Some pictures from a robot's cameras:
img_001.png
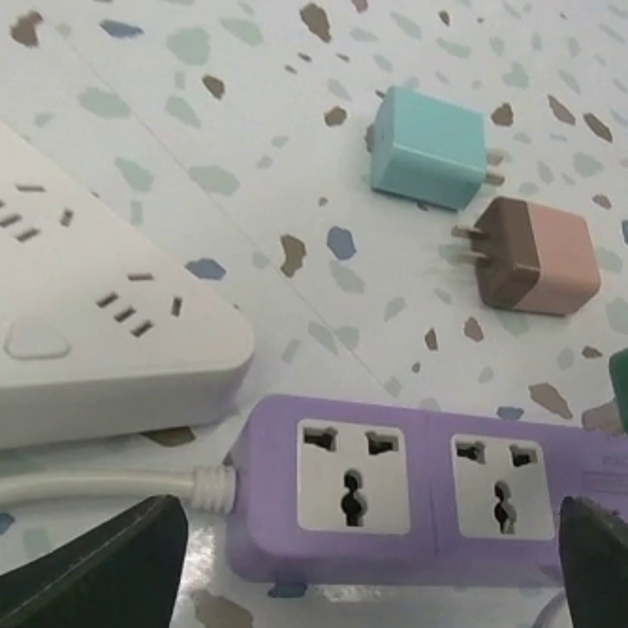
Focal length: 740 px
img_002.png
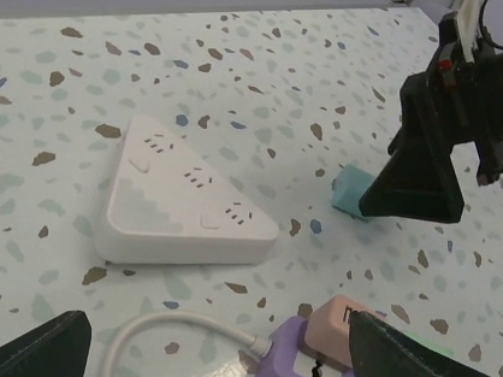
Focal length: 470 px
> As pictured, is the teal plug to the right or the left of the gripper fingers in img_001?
right
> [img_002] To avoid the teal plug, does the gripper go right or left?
left
